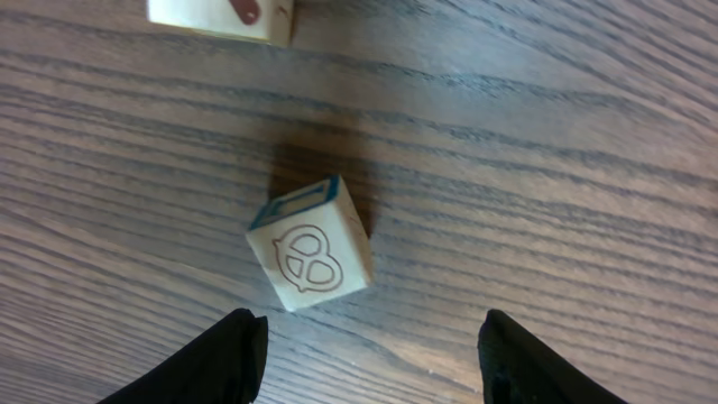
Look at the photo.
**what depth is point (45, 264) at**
About 14.4 centimeters.

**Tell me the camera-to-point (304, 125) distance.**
I'd estimate 12.7 centimeters.

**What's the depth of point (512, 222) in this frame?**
About 13.9 centimeters from the camera.

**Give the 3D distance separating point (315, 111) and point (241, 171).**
They're about 3.5 centimeters apart.

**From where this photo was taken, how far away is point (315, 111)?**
Its depth is about 12.5 centimeters.

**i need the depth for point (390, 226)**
Around 13.9 centimeters.

